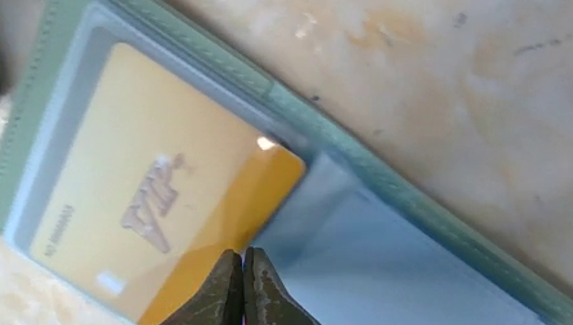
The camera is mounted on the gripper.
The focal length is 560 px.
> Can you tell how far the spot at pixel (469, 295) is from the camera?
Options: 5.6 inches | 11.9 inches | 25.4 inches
5.6 inches
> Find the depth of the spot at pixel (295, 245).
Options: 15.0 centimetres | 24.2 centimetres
15.0 centimetres
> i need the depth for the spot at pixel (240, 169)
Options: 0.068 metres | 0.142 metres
0.142 metres
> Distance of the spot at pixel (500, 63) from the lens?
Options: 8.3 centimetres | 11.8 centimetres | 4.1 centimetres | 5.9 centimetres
11.8 centimetres
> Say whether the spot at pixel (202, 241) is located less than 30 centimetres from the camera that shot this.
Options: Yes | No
Yes
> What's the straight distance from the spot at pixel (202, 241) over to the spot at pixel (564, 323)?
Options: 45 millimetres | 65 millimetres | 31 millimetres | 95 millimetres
95 millimetres
